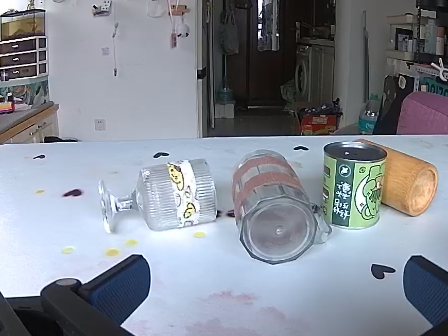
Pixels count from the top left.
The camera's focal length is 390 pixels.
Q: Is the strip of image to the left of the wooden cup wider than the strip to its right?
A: yes
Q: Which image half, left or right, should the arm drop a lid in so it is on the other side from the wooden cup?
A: left
